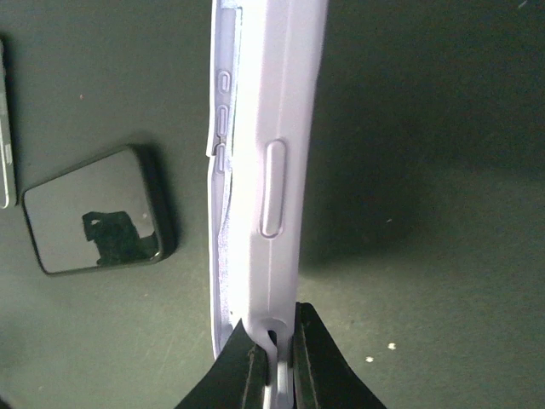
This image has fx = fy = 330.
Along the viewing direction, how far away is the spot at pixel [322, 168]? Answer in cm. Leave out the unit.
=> 15.3
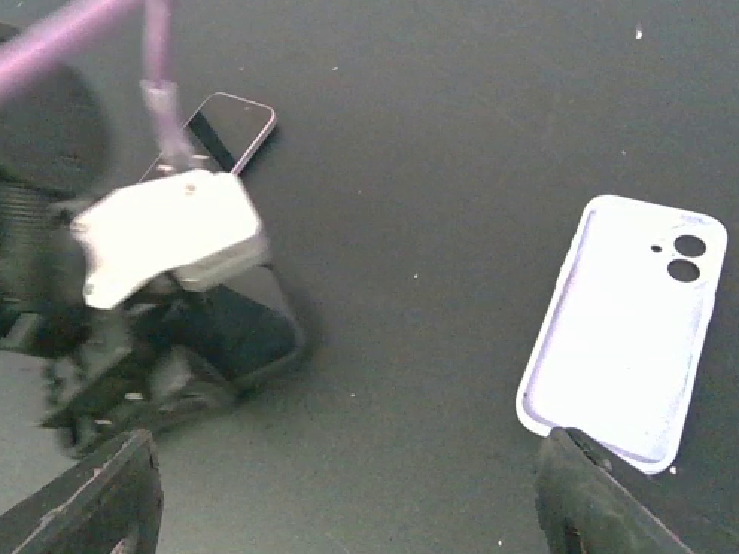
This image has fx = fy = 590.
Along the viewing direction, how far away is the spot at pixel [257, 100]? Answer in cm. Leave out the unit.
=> 46.8
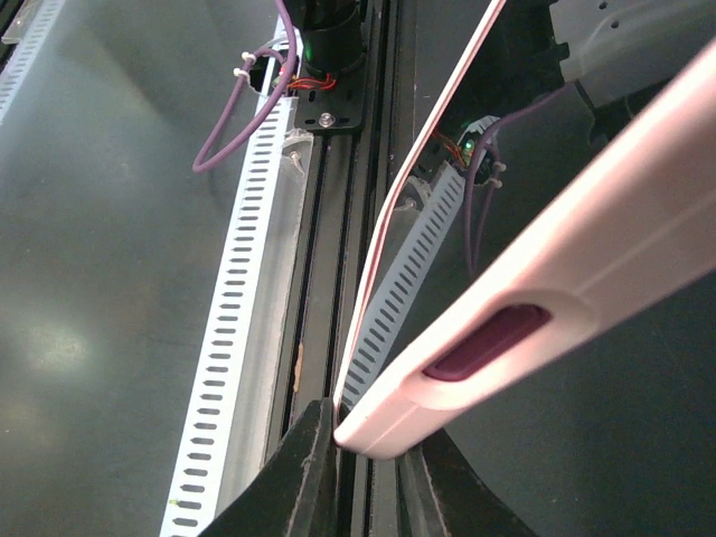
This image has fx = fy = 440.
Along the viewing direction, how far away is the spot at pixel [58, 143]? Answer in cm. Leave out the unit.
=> 50.5
